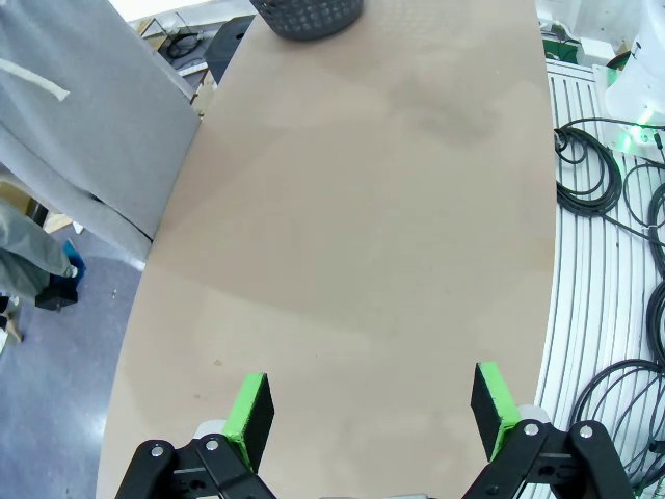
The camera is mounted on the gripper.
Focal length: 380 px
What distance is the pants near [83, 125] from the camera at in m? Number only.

0.410

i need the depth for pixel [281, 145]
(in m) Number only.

0.564

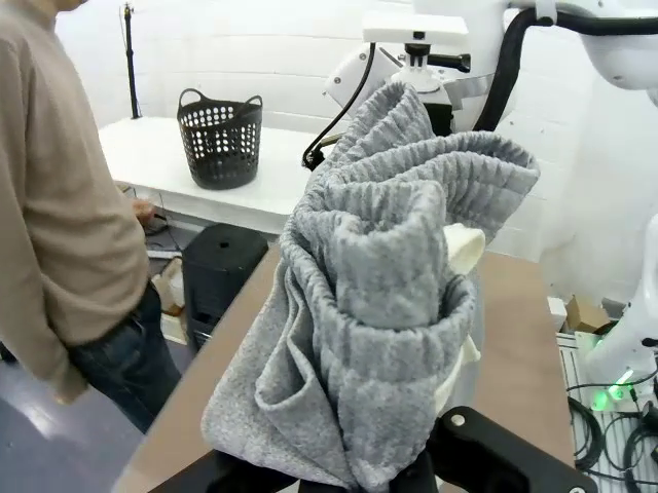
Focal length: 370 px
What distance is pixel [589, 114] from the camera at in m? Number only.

1.240

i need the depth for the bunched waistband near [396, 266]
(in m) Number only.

0.081

